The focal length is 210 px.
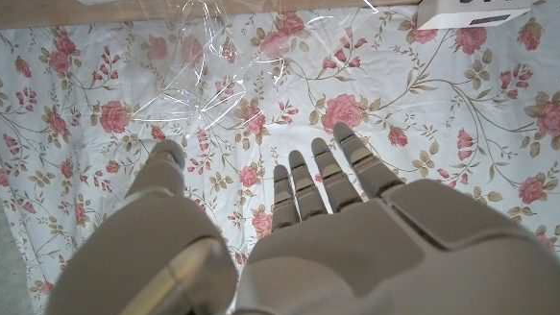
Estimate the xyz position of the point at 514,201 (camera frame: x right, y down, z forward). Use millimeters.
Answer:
(461, 79, 414)

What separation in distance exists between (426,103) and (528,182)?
0.769 feet

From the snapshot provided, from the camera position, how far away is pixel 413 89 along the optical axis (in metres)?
0.426

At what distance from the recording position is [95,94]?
22.63 inches

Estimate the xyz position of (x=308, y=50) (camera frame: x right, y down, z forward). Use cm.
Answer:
(6.1, -20.6, 45.1)

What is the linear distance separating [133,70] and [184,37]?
0.163m

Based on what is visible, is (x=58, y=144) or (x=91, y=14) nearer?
(x=91, y=14)

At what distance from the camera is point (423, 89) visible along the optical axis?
0.423 metres

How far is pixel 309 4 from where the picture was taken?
1.367ft

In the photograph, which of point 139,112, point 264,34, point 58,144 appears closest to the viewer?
point 264,34

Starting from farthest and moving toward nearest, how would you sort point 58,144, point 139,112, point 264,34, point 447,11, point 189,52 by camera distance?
point 58,144 → point 139,112 → point 189,52 → point 264,34 → point 447,11

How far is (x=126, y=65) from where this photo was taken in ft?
1.802

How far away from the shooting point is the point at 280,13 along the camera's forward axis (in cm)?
44.9

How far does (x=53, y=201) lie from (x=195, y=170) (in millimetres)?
505

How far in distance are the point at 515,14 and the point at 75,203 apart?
1.111 m

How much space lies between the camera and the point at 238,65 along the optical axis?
488mm

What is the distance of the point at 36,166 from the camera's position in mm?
660

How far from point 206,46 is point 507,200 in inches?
27.39

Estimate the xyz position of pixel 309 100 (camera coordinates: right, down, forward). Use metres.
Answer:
(0.065, -0.114, 0.467)

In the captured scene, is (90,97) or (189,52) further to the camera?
(90,97)

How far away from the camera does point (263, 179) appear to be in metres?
0.525

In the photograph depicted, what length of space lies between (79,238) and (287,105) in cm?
75.4

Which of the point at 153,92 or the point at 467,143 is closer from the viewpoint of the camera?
the point at 467,143
